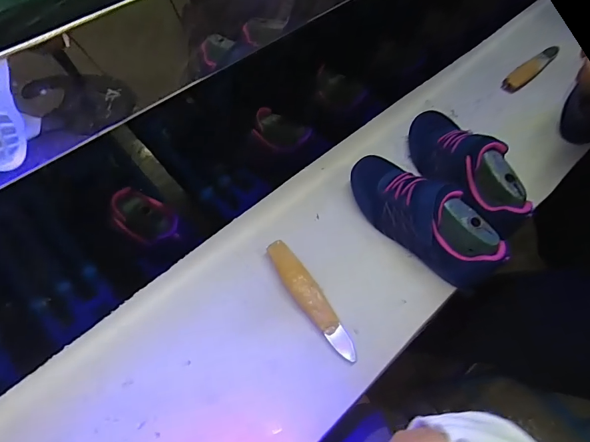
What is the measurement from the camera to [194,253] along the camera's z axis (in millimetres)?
505

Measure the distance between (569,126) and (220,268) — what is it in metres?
0.58

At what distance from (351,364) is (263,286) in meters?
0.14

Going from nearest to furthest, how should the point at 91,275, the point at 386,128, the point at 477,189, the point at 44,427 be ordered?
the point at 44,427
the point at 477,189
the point at 91,275
the point at 386,128

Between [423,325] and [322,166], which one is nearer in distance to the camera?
[423,325]

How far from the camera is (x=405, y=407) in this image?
103.2cm

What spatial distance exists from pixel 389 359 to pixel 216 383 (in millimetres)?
192

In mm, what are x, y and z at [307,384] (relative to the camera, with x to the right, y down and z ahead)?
(14, 175, 422)

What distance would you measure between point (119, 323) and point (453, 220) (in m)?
0.40

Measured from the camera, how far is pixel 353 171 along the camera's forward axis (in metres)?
0.55

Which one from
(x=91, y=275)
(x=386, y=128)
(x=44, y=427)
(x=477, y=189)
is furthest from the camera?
(x=386, y=128)

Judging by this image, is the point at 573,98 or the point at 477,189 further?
the point at 573,98

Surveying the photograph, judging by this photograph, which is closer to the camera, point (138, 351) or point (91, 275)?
point (138, 351)

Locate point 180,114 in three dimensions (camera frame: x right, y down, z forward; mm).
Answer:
(-192, -178, 660)

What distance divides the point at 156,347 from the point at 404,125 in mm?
485

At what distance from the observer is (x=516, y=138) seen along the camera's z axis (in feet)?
2.21

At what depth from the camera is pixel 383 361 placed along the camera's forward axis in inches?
17.32

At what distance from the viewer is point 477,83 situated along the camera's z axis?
0.70 m

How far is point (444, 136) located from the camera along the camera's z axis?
55.4cm

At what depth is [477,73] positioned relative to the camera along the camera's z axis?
71.1 cm

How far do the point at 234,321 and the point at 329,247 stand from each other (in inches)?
5.95

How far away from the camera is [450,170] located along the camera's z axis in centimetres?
52.5

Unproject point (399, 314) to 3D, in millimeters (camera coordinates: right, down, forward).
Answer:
(125, 111, 469)
